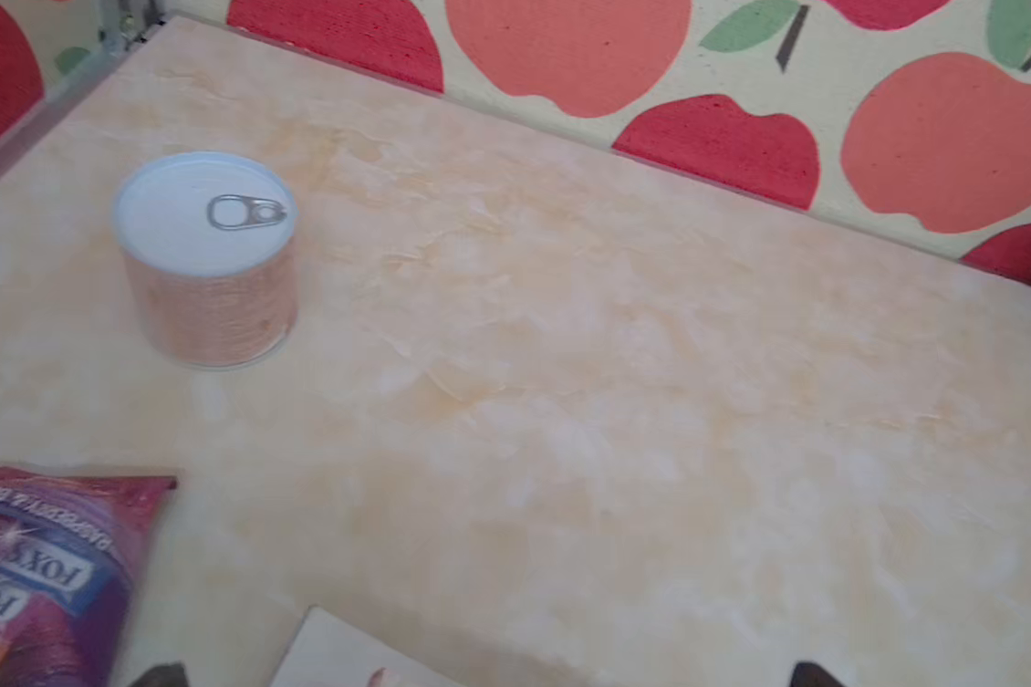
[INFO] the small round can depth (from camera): 27.3 cm
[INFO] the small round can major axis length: 9.5 cm
